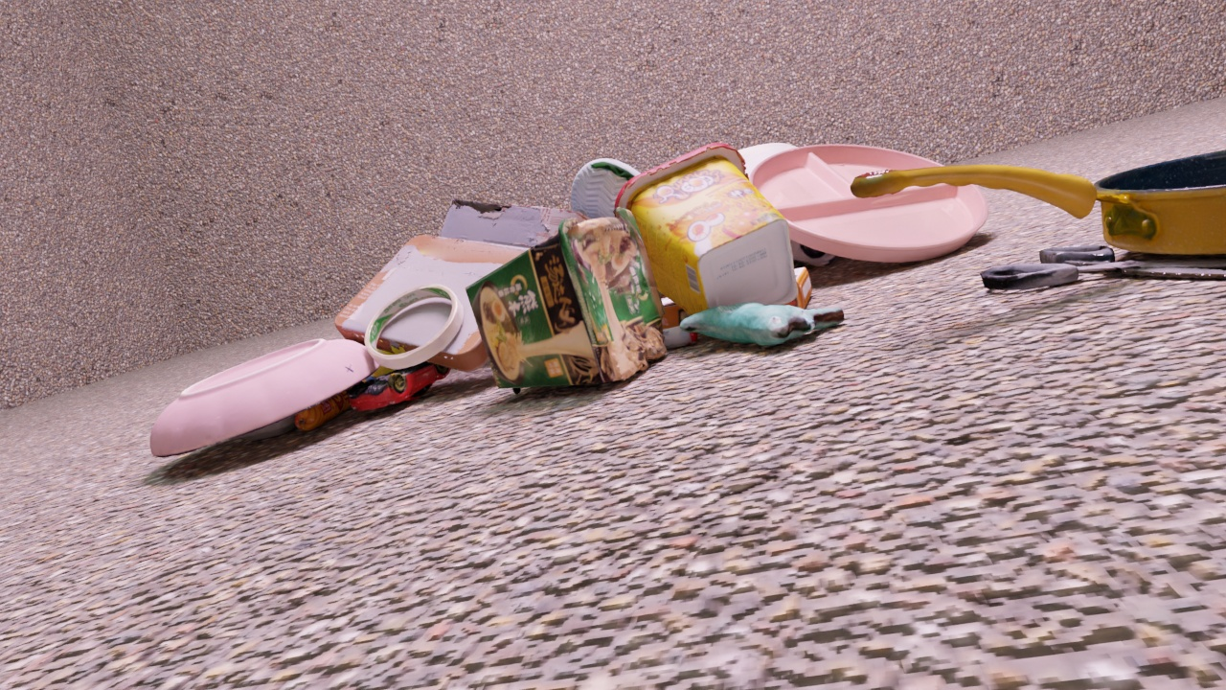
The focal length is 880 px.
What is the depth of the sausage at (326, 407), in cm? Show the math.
Endpoints: (295, 426), (349, 400)
True size ≈ 5.4 cm
Size in pixels = √((349 − 295)² + (426 − 400)²) = 60 px
Depth = focal length × true size / size in pixels = 880 × 5.4 / 60 = 79.2 cm
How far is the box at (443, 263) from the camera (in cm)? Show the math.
Endpoints: (336, 327), (581, 217)
True size ≈ 25.5 cm
Size in pixels = √((581 − 336)² + (327 − 217)²) = 269 px
Depth = focal length × true size / size in pixels = 880 × 25.5 / 269 = 83.4 cm
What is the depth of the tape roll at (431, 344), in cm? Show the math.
Endpoints: (368, 352), (460, 301)
True size ≈ 8.8 cm
Size in pixels = √((460 − 368)² + (352 − 301)²) = 105 px
Depth = focal length × true size / size in pixels = 880 × 8.8 / 105 = 73.8 cm
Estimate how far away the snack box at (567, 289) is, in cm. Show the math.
Endpoints: (480, 336), (654, 284)
True size ≈ 13.2 cm
Size in pixels = √((654 − 480)² + (336 − 284)²) = 182 px
Depth = focal length × true size / size in pixels = 880 × 13.2 / 182 = 63.8 cm
